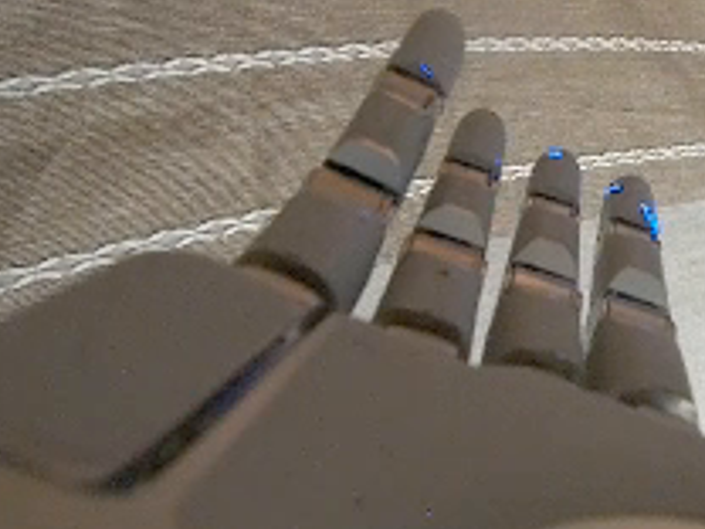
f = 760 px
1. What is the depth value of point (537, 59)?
I'd say 0.630 metres.
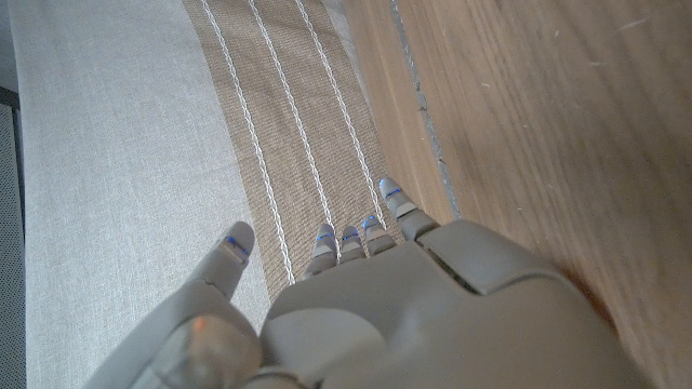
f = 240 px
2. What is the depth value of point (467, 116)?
I'd say 0.187 metres.
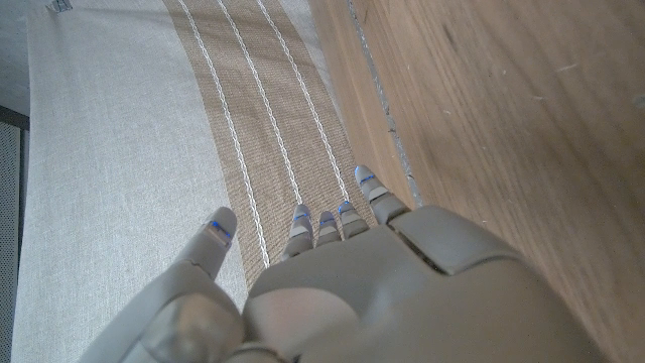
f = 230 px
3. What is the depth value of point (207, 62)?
I'd say 0.615 metres.
